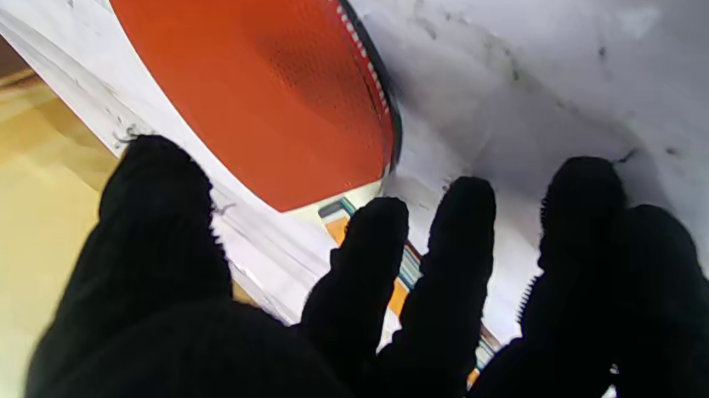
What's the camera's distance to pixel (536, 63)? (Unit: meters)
Around 0.108 m.
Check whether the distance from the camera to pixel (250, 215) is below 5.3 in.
No.
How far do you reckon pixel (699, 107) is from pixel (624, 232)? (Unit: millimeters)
Around 30 mm, point to point.
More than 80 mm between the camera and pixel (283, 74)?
Yes.
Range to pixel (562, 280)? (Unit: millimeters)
It's 101 mm away.
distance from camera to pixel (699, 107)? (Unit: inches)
Looks like 3.6 in.
